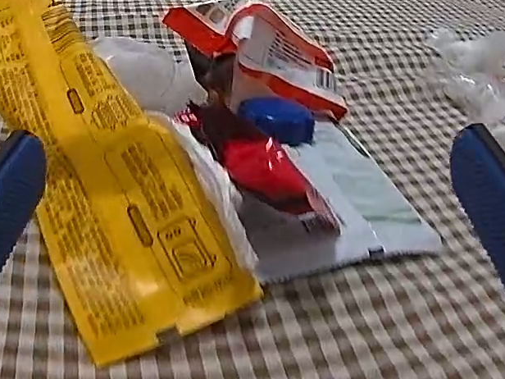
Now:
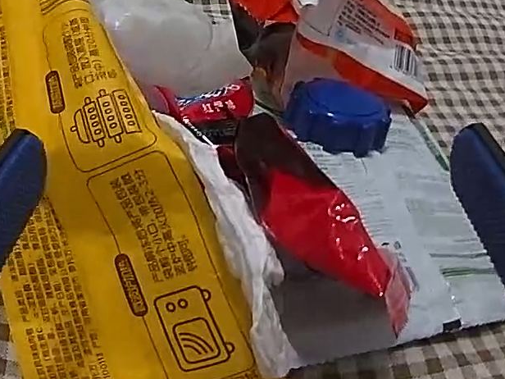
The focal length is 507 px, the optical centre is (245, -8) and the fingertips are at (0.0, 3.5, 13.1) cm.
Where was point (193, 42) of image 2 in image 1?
[160, 76]
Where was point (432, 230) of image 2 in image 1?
[356, 193]
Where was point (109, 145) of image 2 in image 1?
[118, 129]
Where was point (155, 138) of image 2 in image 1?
[148, 121]
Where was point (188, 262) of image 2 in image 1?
[178, 202]
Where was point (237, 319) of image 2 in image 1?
[216, 239]
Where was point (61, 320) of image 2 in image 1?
[91, 257]
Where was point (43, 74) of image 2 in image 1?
[65, 91]
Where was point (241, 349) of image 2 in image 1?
[221, 260]
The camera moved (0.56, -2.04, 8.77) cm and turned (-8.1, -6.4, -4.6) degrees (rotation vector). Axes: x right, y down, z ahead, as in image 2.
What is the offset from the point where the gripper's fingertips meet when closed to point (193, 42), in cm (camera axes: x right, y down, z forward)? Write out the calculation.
Match in image 1: (160, 76)
Lens distortion: small
Without the rotation = (160, 76) rotated by (8.1, 6.4, 4.6) degrees = (215, -2)
Disparity in y = -2 - 42 = -44 px
Pixels from centre = -2 - (-8) = 6 px
Depth = (focal length * move down - pixels from centre * move ahead) / disparity = (507 * (-2.04) - 6 * 8.77) / (-44) = (-1034.28 - 52.62) / (-44) = -1086.9 / (-44) = 24.7 cm
Right of the camera = (x - centre x) * depth / focal length = (193 - 245) * 24.7 / 507 = -2.5 cm
Down from the camera = (y - centre y) * depth / focal length = (42 - (-8)) * 24.7 / 507 = 2.4 cm
Offset = (right, down, depth) - fingertips = (-2.5, 2.4, 24.7) - (0.0, 3.5, 13.1) = (-2.5, -1.1, 11.6) cm
Between the fingers? no
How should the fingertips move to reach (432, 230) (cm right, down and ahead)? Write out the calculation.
Match in image 1: (356, 193)
Lens distortion: too large to triangulate
Estimated depth: about 19.3 cm
Right of the camera: about 8.2 cm
Down from the camera: about 10.4 cm
Offset = (right, down, depth) - fingertips = (8.2, 10.4, 19.3) - (0.0, 3.5, 13.1) = (8.2, 6.9, 6.2) cm
Between the fingers? no
